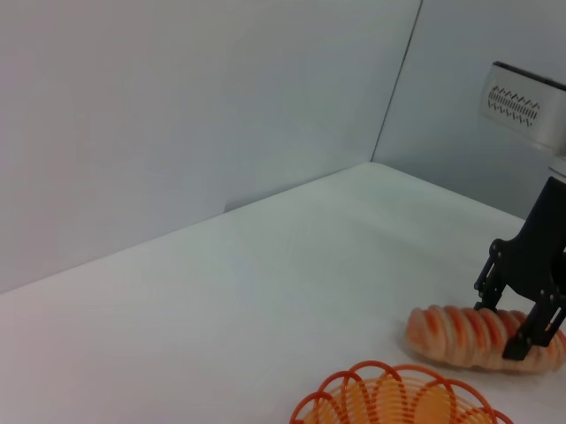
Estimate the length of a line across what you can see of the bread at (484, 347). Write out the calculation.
True size: about 4.8 cm
Edge pixels: (483, 369), (488, 309)
Size in pixels = sqrt((488 - 483)^2 + (369 - 309)^2) = 60 px
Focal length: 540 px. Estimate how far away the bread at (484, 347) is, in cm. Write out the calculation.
Depth = focal length * true size / size in pixels = 540 * 4.8 / 60 = 43.2 cm
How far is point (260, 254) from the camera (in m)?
0.558
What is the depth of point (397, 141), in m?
0.913
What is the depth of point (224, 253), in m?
0.546
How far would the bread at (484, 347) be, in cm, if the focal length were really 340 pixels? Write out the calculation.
Depth = focal length * true size / size in pixels = 340 * 4.8 / 60 = 27.2 cm
